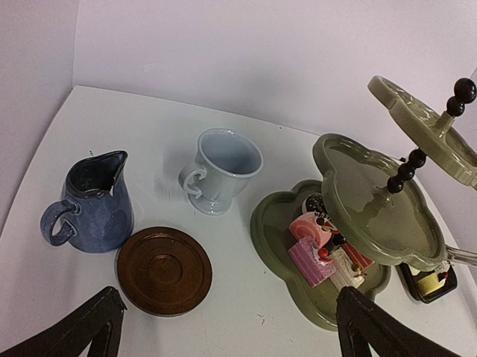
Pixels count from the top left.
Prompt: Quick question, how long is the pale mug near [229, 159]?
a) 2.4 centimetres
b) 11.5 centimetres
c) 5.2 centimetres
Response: b

